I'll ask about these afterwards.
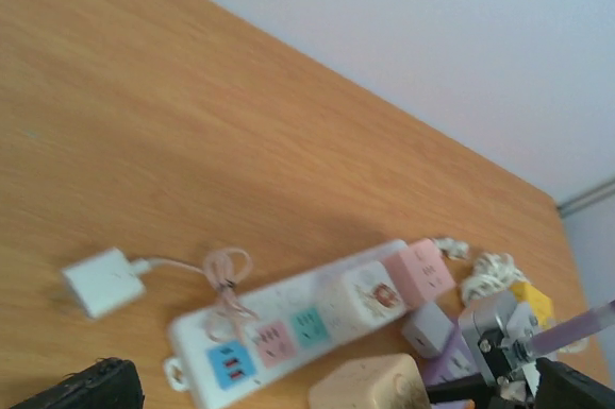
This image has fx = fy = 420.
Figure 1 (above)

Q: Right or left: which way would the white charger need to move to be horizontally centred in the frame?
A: right
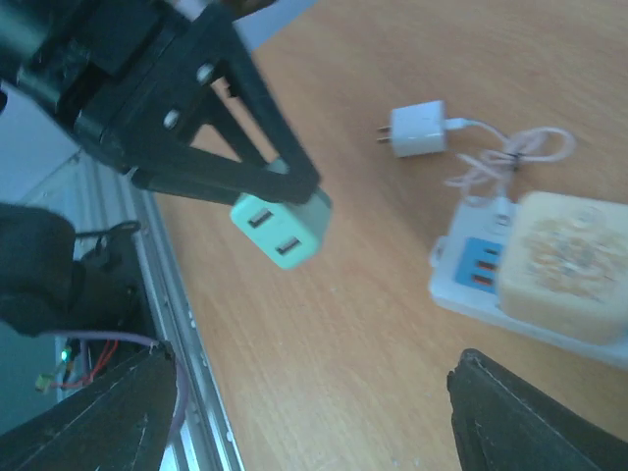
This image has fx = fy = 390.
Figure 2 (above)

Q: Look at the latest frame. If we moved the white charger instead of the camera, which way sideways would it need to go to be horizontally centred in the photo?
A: left
